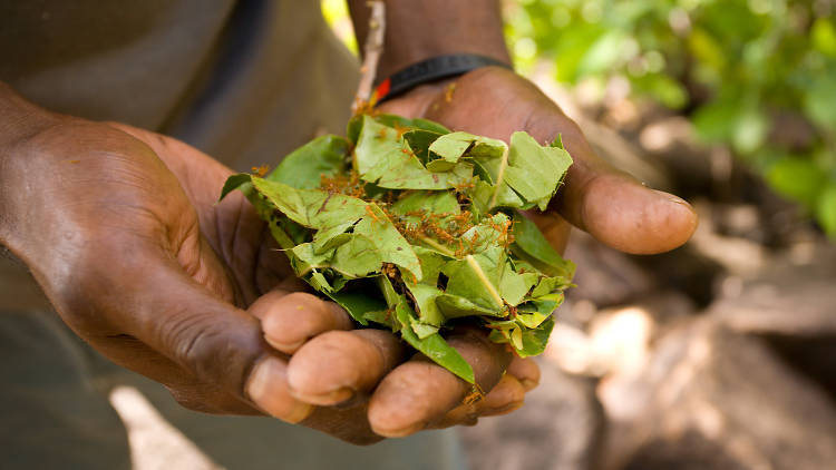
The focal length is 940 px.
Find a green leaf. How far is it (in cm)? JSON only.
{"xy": [337, 222], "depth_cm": 36.4}
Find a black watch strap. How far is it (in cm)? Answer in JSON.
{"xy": [431, 72], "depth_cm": 46.9}
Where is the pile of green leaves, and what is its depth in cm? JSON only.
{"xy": [421, 232], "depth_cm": 37.7}
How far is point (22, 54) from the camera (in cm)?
40.2
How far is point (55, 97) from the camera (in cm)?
41.6
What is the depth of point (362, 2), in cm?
48.5
